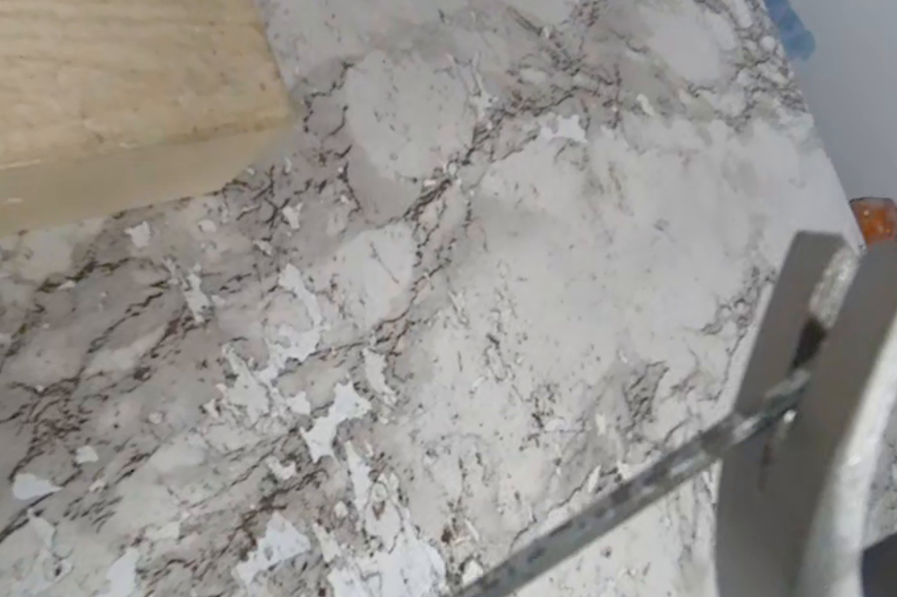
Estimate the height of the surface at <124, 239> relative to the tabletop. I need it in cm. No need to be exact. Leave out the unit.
0

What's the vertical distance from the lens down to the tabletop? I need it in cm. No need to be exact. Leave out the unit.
20

